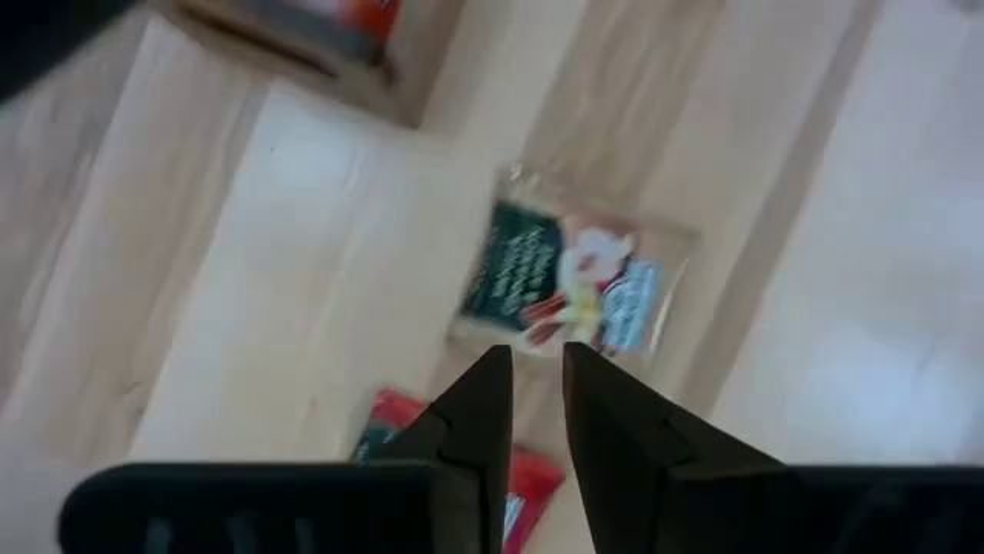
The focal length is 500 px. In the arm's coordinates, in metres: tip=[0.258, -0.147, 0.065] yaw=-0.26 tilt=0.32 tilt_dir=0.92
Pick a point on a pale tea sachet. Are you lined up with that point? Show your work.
Pale tea sachet: at (569, 285)
Where the gripper would land: (499, 324)
Error right in the picture ~ 0.025 m
Error up in the picture ~ 0.014 m
Picture right, in the arm's axes = (cos(yaw), sin(yaw)) = (cos(-0.26), sin(-0.26)) = (0.966, -0.257)
Picture up, in the arm's axes = (-sin(yaw), cos(yaw)) = (0.257, 0.966)
Move = error right * picture right + error up * picture up = 0.025 * (0.966, -0.257) + 0.014 * (0.257, 0.966) = (0.028, 0.007) m
Target = tip + move = (0.258, -0.147) + (0.028, 0.007) = (0.286, -0.140) m
Length of the move = sqrt(0.028**2 + 0.007**2) = 0.029 m
Lined up (within 0.02 m)? 0.029 >= 0.02, so no
